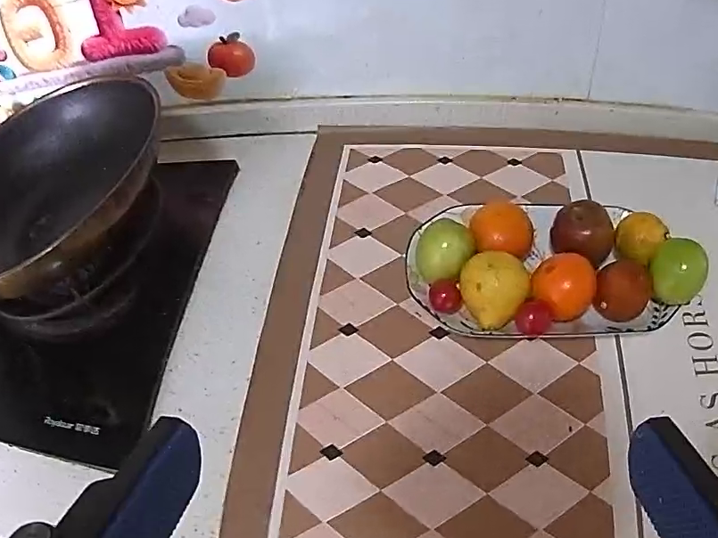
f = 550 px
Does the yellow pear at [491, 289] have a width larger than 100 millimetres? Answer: No
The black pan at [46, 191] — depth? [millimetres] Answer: Around 548 millimetres.
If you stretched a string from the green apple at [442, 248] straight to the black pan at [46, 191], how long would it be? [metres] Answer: 0.476 metres
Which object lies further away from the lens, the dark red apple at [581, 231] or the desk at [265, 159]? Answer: The desk is the more distant one.
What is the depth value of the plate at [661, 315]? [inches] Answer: About 18.6 inches from the camera.
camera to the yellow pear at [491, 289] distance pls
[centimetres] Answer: 45.2 centimetres.
